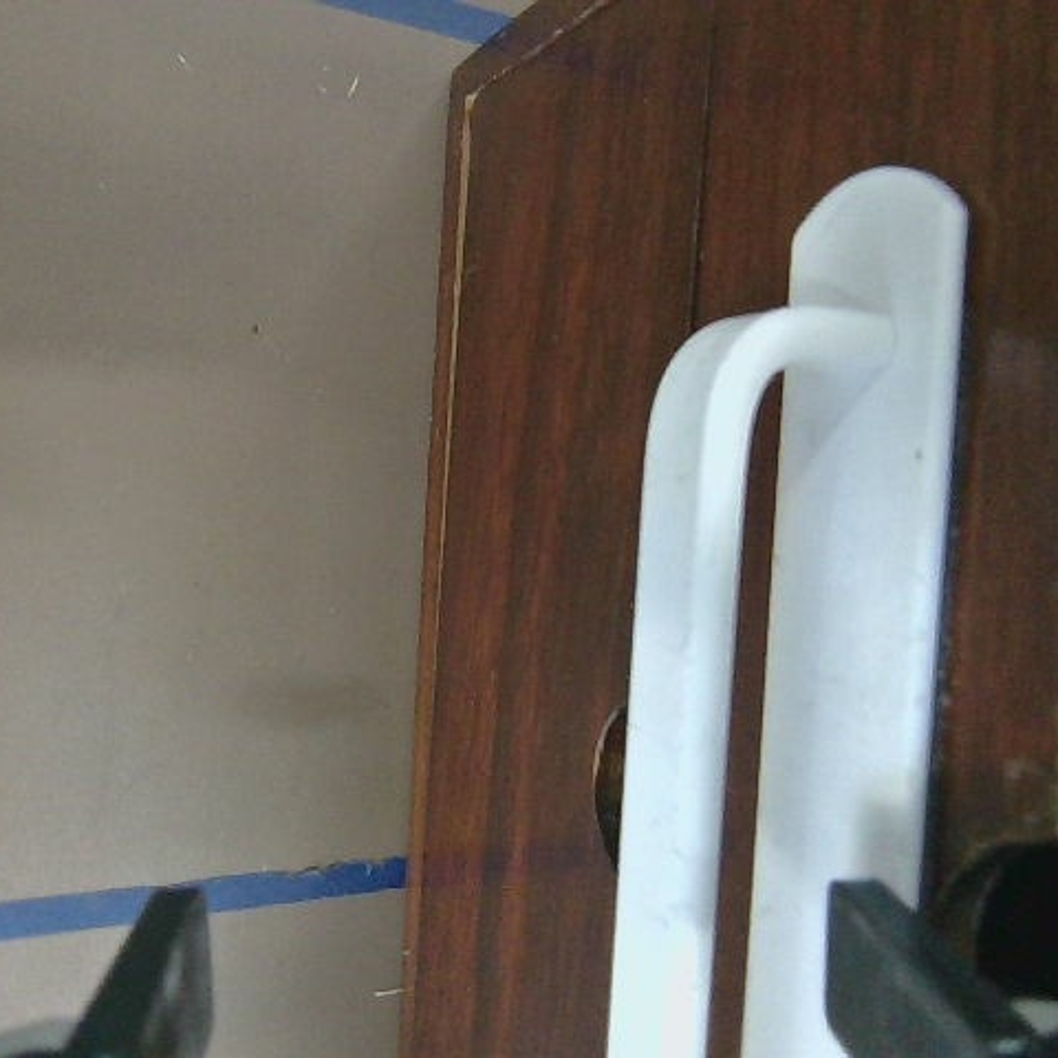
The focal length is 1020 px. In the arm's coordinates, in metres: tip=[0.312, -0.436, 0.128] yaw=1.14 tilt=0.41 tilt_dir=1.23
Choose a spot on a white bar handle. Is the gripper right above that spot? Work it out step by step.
White bar handle: pixel (865, 336)
Spot straight below the gripper: (513, 905)
Offset right in the image ≈ 0.035 m
Offset up in the image ≈ 0.084 m
Image right, in the arm's axes = (cos(yaw), sin(yaw)) = (cos(1.14), sin(1.14)) = (0.418, 0.909)
Image up, in the arm's axes = (-sin(yaw), cos(yaw)) = (-0.909, 0.418)
Move = offset right × image right + offset up × image up = 0.035 × (0.418, 0.909) + 0.084 × (-0.909, 0.418) = (-0.062, 0.067) m
Goal = tip + move = (0.312, -0.436) + (-0.062, 0.067) = (0.250, -0.369) m
Length of the move = √((-0.062)² + 0.067²) = 0.091 m
Lined up (within 0.02 m)? 0.091 ≥ 0.02, so no
